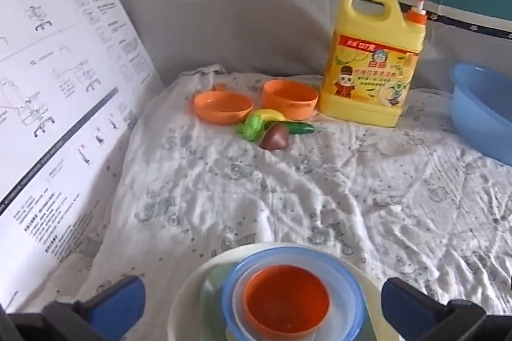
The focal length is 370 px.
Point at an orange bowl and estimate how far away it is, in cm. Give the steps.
Location: (303, 100)
Edge pixels: (262, 92), (315, 106)
Apparent span = sqrt((315 - 262)^2 + (106 - 92)^2) = 55 px
Physical span ≈ 8.7 cm
Distance = focal length * physical span / apparent span = 370 * 8.7 / 55 = 58.5 cm
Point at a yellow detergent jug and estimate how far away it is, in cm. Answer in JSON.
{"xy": [375, 51], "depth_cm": 54.5}
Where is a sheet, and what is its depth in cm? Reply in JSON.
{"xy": [405, 201], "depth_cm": 46.4}
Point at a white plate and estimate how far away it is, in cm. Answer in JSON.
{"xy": [184, 313], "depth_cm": 28.3}
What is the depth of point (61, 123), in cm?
41.6
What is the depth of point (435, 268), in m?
0.372
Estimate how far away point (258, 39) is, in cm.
70.5
